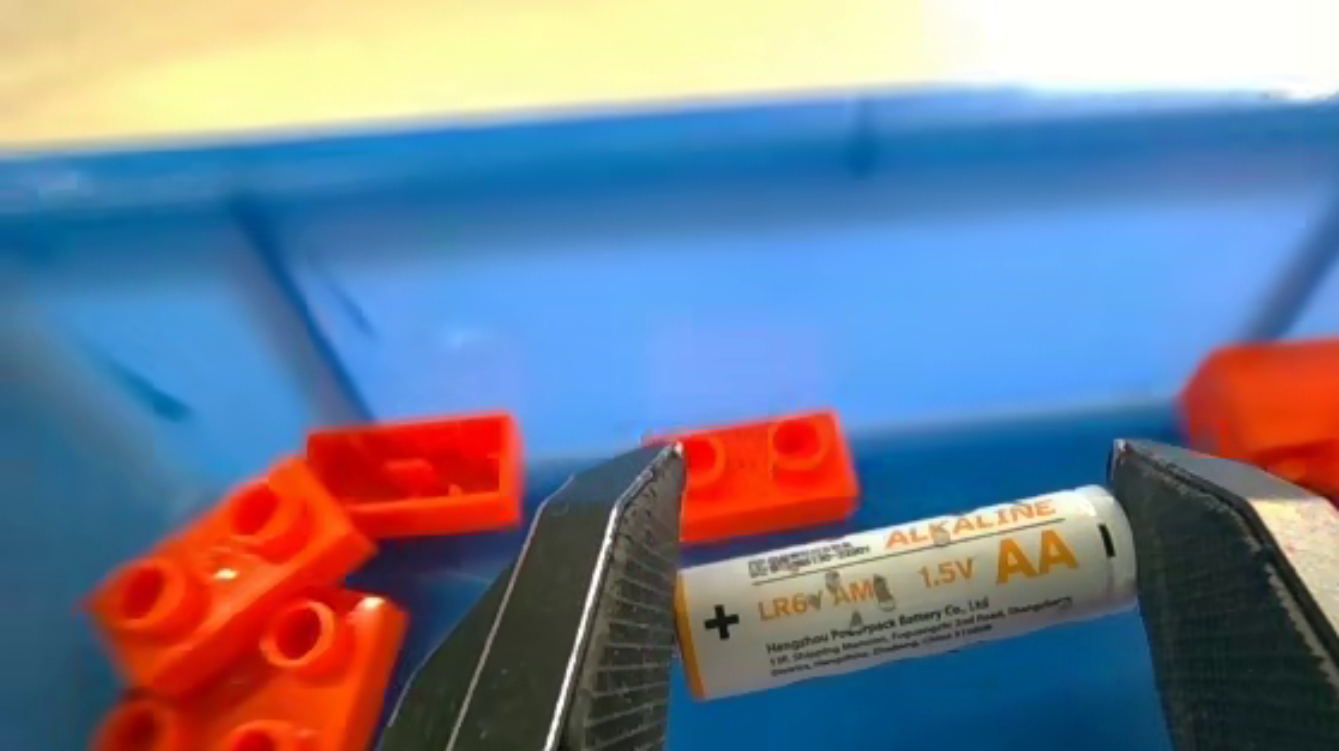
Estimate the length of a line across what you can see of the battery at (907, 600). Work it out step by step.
True span ≈ 1.4 cm
Edges: (892, 527), (919, 657)
Span in pixels = sqrt((919 - 892)^2 + (657 - 527)^2) = 133 px
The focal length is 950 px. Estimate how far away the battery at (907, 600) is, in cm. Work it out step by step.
Distance = focal length * true span / span in pixels = 950 * 1.4 / 133 = 10.0 cm
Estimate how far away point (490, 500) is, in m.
0.140
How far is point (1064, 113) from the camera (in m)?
0.109
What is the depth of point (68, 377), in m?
0.125
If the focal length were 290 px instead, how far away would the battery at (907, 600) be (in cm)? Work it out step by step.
Distance = focal length * true span / span in pixels = 290 * 1.4 / 133 = 3.1 cm
